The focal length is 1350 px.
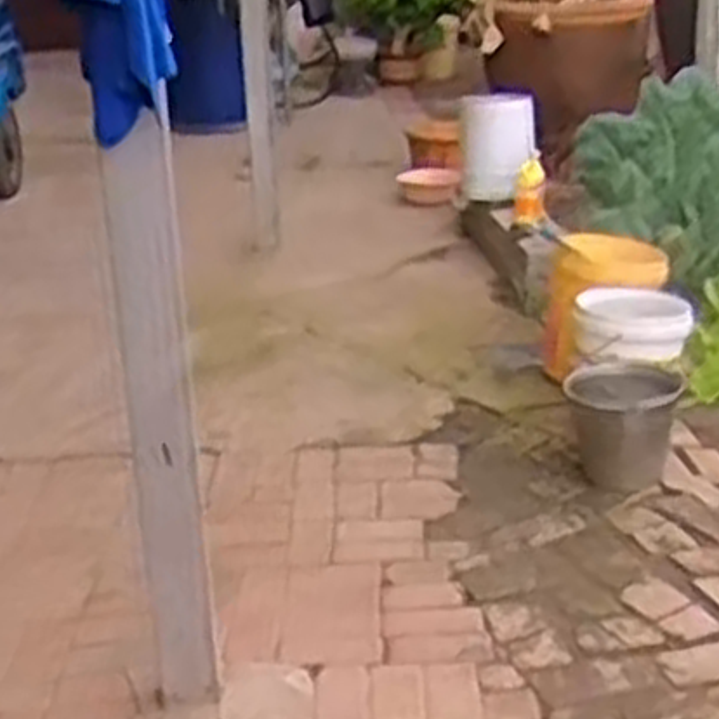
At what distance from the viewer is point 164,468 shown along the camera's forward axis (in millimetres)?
1957

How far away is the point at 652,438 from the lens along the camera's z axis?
2758 millimetres

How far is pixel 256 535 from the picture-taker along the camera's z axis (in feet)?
8.558

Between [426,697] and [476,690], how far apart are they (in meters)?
0.084

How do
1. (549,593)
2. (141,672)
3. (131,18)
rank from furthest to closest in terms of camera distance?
(549,593) → (141,672) → (131,18)

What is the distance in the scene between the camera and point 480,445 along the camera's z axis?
2.872m

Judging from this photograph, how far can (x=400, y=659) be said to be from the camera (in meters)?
2.230

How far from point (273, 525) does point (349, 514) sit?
156mm

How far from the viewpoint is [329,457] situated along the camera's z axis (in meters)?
2.849

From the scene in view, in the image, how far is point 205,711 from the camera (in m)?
2.105

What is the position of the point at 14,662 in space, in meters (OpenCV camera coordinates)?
(-0.572, 0.506, 2.250)

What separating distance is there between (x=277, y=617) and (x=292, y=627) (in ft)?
0.143

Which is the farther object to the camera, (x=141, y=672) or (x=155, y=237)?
(x=141, y=672)

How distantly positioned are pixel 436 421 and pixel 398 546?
45.9cm

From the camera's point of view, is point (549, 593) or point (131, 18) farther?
point (549, 593)

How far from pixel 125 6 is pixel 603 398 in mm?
1407

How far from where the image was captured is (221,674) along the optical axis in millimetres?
2147

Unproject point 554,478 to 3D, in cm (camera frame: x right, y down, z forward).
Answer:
(40.3, 24.6, 274.9)

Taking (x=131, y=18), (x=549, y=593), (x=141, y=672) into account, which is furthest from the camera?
(x=549, y=593)

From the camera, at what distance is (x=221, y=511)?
2.677 meters

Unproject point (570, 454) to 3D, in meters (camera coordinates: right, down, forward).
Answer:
(0.452, 0.204, 2.856)

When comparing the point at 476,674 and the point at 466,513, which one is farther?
the point at 466,513

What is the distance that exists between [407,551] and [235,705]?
561 millimetres
